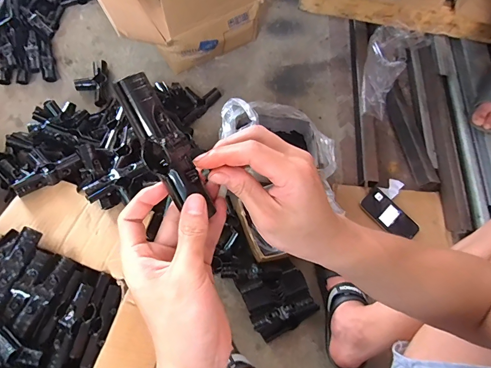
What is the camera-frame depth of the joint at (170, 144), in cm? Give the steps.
Edge pixels: (119, 79), (211, 216)
Actual span across the line of sight ≈ 13.3 cm
Span in pixels = √((211 - 119)² + (216 - 79)²) = 165 px
Focal length ≈ 340 px
Distance = focal length · actual span / span in pixels = 340 · 13.3 / 165 = 27.4 cm
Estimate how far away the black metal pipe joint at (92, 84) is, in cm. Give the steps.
Edge pixels: (101, 60), (101, 108)
Actual span across the line of sight ≈ 12.8 cm
Span in pixels = 108 - 60 = 48 px
Distance = focal length · actual span / span in pixels = 340 · 12.8 / 48 = 90.7 cm
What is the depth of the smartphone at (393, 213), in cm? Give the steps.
Edge pixels: (366, 195), (413, 237)
Actual span across the line of sight ≈ 15.4 cm
Span in pixels = √((413 - 366)² + (237 - 195)²) = 63 px
Distance = focal length · actual span / span in pixels = 340 · 15.4 / 63 = 83.1 cm
